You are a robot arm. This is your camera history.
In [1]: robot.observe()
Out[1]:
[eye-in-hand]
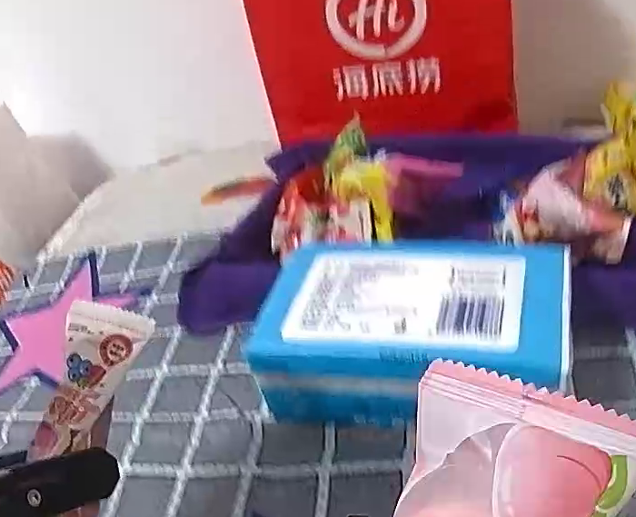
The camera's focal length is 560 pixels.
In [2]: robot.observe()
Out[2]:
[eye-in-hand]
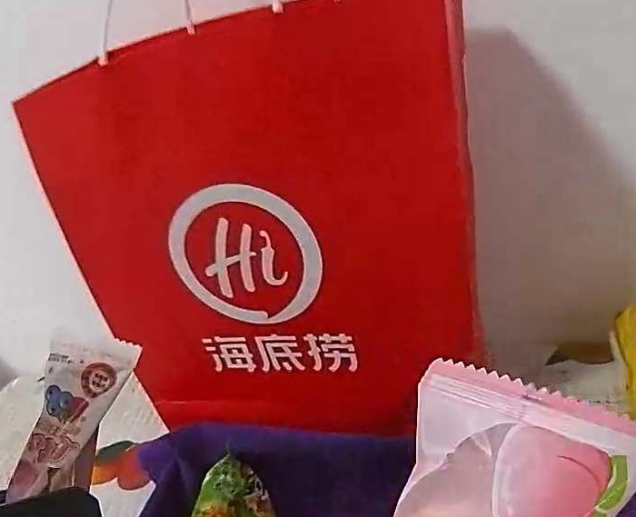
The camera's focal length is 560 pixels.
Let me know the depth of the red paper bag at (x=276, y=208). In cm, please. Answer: 26.8
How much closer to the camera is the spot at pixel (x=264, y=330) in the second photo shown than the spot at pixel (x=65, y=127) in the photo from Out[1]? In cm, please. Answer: 39.3
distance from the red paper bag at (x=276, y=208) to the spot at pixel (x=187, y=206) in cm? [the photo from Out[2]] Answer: 4.7
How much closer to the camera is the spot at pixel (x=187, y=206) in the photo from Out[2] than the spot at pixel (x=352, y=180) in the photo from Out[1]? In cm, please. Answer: 10.0
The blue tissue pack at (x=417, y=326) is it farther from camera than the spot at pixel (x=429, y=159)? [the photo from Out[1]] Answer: No.
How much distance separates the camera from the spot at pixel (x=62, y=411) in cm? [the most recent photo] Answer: 18.3
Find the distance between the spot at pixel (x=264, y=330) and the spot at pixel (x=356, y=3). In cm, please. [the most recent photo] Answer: 17.9
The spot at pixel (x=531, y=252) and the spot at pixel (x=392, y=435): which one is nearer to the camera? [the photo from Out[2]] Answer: spot at pixel (x=392, y=435)
